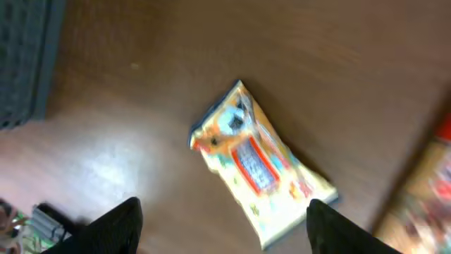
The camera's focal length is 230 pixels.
tcp to the snack bag located at (x=275, y=186) along the approach axis, how far
[1] 70.8 cm
[2] 19.6 cm
[3] 37.2 cm
[4] 134.8 cm

2

State the lateral offset of the snack bag located at (x=275, y=186) with respect to the gripper tips.
[1] left by 7.4 cm
[2] right by 7.4 cm

2

